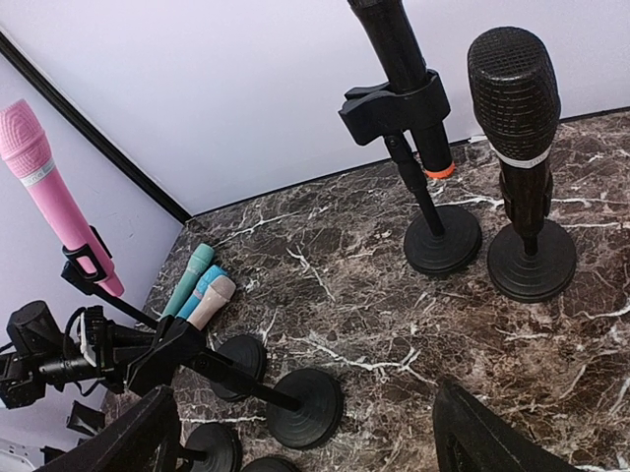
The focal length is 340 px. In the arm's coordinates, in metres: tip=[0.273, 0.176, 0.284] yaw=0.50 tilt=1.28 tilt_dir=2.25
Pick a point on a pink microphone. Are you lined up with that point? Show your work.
Pink microphone: pixel (25, 147)
Where the gripper would land if it went straight down: (455, 458)
Error right in the picture ≈ -0.190 m
Error up in the picture ≈ 0.164 m
Picture right, in the arm's axes = (cos(yaw), sin(yaw)) = (cos(0.50), sin(0.50)) = (0.878, 0.479)
Picture up, in the arm's axes = (-sin(yaw), cos(yaw)) = (-0.479, 0.878)
Move = error right × picture right + error up × picture up = -0.190 × (0.878, 0.479) + 0.164 × (-0.479, 0.878) = (-0.245, 0.053) m
Goal = tip + move = (0.273, 0.176) + (-0.245, 0.053) = (0.028, 0.229) m
Distance to move = √((-0.245)² + 0.053²) = 0.251 m
Lined up (within 0.02 m)? 0.251 ≥ 0.02, so no
